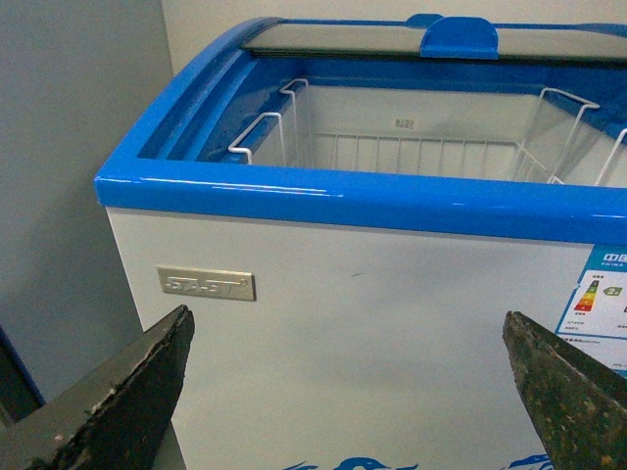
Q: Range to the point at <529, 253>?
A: Approximately 9.4 inches.
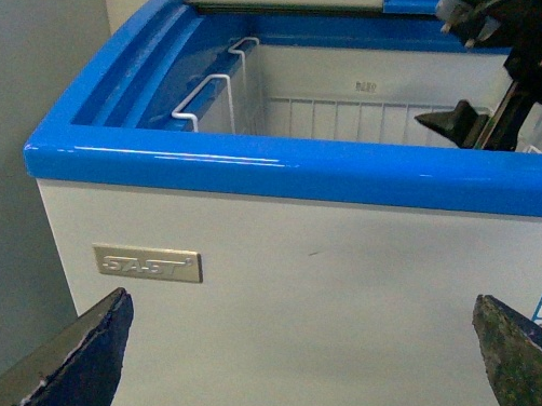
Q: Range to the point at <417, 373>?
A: Approximately 11.8 inches.
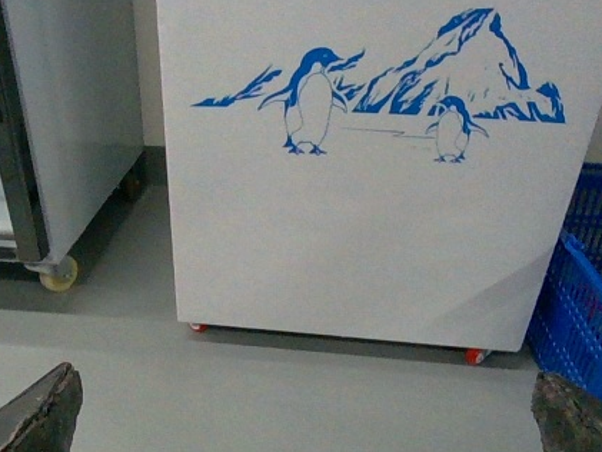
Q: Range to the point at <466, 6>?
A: Approximately 24.2 inches.
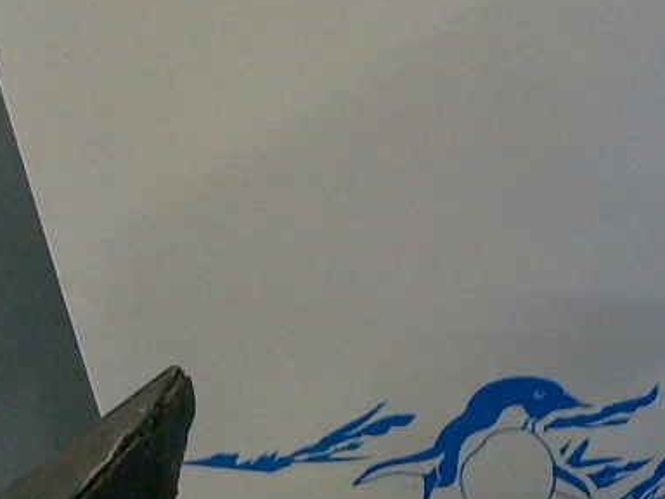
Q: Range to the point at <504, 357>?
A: Approximately 10.2 inches.
